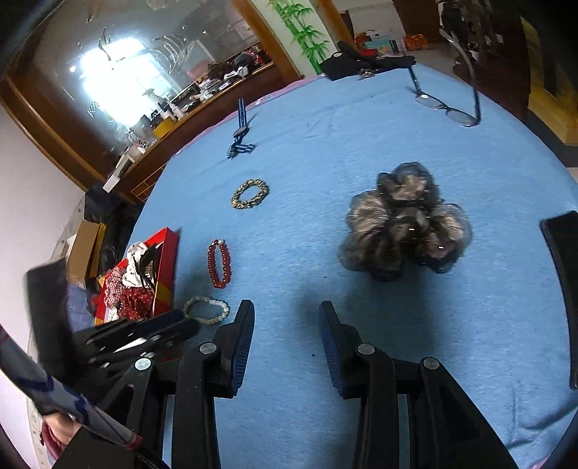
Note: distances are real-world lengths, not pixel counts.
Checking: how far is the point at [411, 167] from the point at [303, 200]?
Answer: 14.1 cm
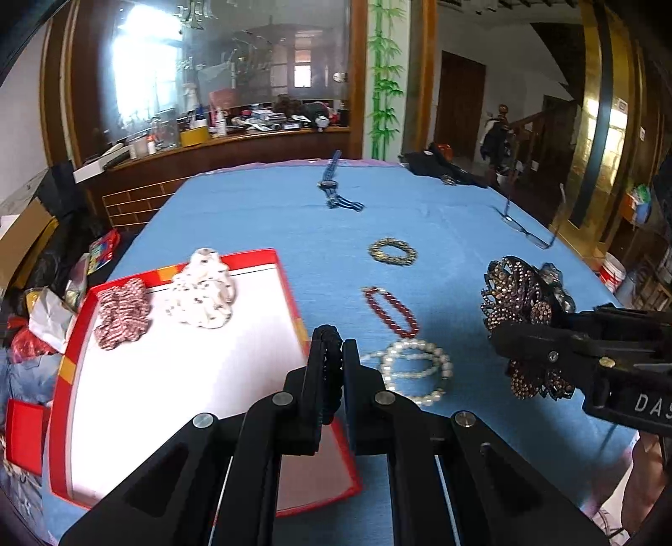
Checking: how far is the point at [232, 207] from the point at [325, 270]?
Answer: 26.6 cm
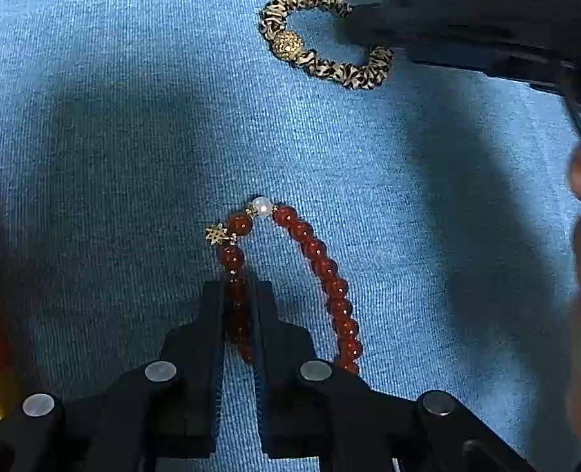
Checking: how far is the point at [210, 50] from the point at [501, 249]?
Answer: 16.5 cm
